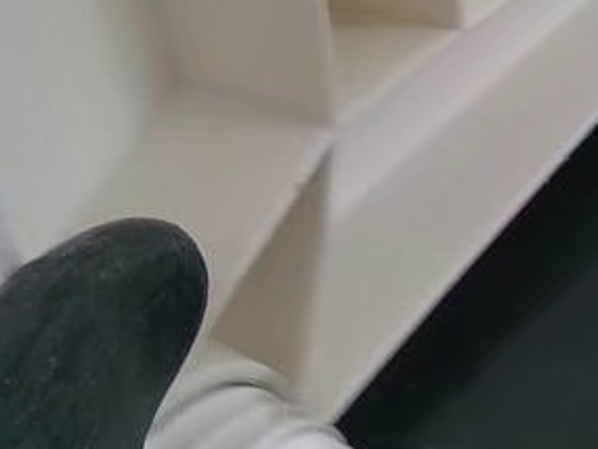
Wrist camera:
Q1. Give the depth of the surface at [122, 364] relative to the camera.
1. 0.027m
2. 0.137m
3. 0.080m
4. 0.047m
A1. 3.

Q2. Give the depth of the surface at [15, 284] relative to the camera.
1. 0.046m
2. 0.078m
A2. 2.

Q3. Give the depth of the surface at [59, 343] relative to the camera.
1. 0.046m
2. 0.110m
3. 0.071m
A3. 3.

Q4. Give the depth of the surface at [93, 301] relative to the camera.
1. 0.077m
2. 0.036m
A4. 1.

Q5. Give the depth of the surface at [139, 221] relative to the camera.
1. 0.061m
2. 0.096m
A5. 2.

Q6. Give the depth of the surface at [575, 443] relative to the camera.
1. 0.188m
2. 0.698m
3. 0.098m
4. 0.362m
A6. 1.

